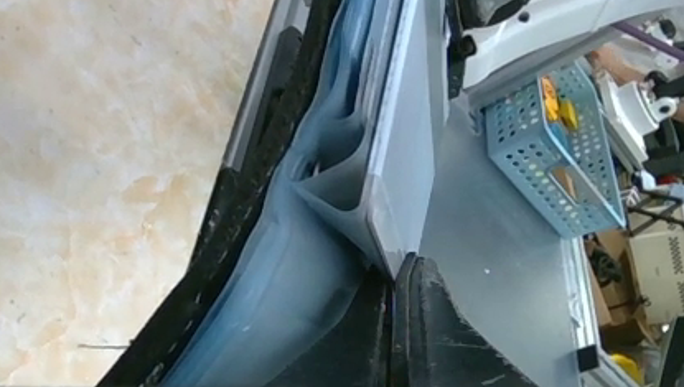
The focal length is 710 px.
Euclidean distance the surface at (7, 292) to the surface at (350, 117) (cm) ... 26.2
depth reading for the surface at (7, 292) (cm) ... 32.8
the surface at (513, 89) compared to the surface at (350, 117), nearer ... surface at (350, 117)
